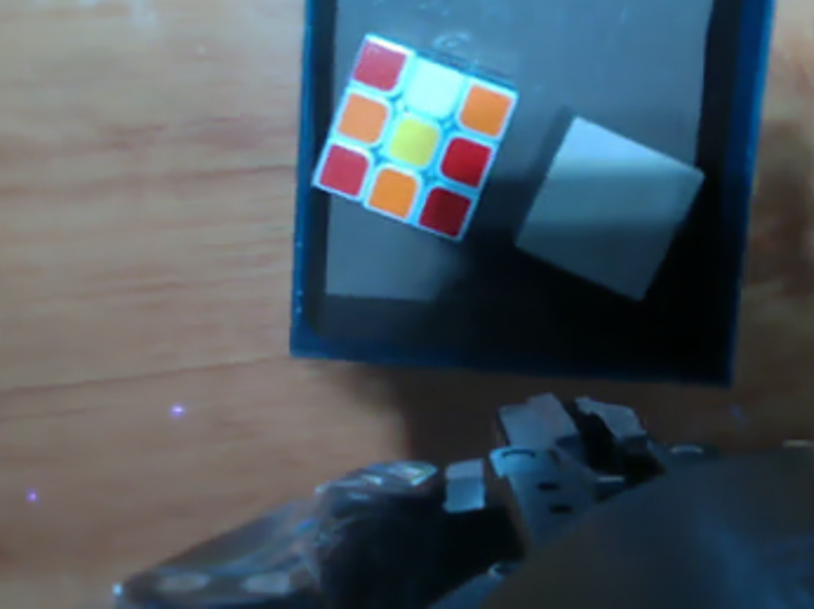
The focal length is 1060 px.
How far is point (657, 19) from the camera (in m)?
0.402
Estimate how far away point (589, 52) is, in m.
0.407
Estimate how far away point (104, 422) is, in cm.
44.7
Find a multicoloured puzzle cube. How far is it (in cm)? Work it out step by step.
Pixel: (424, 116)
Opposite edges: (337, 108), (490, 168)
Span in the image = √((490 − 337)² + (168 − 108)²) = 164 px
Actual span ≈ 5.5 cm
Distance from the camera = focal length × actual span ÷ span in the image = 1060 × 5.5 ÷ 164 = 35.5 cm
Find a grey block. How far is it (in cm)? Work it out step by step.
Pixel: (612, 201)
Opposite edges: (579, 274), (639, 144)
Span in the image = √((639 − 579)² + (274 − 144)²) = 143 px
Actual span ≈ 4.9 cm
Distance from the camera = focal length × actual span ÷ span in the image = 1060 × 4.9 ÷ 143 = 36.3 cm
